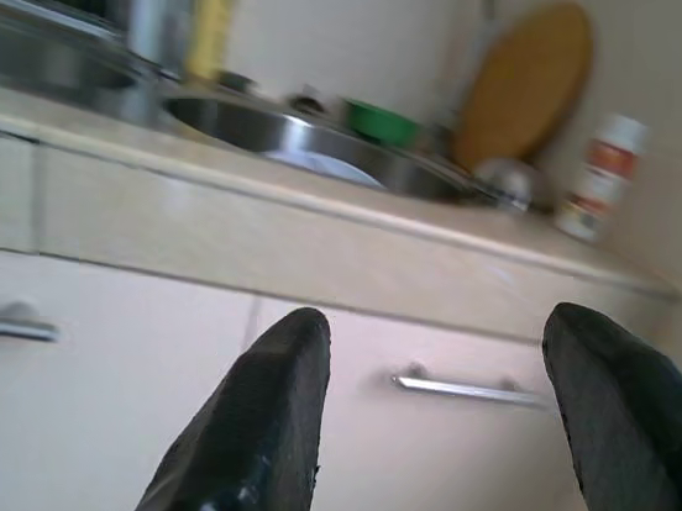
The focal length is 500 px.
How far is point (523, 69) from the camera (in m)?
0.80
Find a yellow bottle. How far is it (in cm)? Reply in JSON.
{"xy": [204, 61], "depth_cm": 77.9}
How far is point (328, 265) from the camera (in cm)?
39.0
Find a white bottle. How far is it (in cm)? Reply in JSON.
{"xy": [602, 179], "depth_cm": 55.5}
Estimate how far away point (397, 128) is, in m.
0.83
